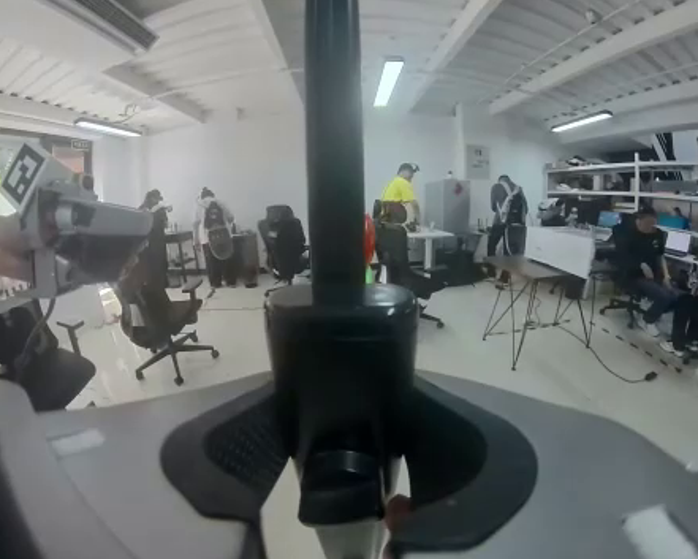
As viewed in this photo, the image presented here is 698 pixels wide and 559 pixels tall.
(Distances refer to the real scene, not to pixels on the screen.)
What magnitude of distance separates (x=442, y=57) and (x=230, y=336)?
136.90 inches

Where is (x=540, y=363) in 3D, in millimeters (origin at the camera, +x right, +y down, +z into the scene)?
(1446, 674, 1505)

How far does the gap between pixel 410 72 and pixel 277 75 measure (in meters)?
1.647

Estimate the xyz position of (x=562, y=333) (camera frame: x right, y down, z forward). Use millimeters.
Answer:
(1988, 555, 1789)

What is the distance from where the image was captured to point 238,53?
5.678ft

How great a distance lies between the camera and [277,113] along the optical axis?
3.272 m

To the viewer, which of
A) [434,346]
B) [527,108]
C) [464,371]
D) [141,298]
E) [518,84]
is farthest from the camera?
[527,108]

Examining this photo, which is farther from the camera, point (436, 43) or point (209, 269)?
point (209, 269)

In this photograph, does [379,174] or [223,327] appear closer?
[223,327]

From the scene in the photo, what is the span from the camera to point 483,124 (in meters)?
3.168

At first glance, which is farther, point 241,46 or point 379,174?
point 379,174

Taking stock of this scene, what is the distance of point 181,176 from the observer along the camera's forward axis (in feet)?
11.227

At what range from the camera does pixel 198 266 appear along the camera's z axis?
3816 millimetres

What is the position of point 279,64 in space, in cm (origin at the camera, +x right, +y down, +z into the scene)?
(-73.4, -218.7, 183.9)

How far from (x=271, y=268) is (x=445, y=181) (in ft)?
8.556

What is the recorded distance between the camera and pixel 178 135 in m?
3.241

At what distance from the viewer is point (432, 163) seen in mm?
3506

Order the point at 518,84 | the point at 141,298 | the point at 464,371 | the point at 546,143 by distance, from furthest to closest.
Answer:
the point at 546,143, the point at 518,84, the point at 464,371, the point at 141,298

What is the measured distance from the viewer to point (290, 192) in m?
3.613

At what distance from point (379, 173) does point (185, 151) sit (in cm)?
337.2

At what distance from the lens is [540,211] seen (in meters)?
2.560

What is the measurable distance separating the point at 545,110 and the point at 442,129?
6.389 feet

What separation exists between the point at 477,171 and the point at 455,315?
8.350ft
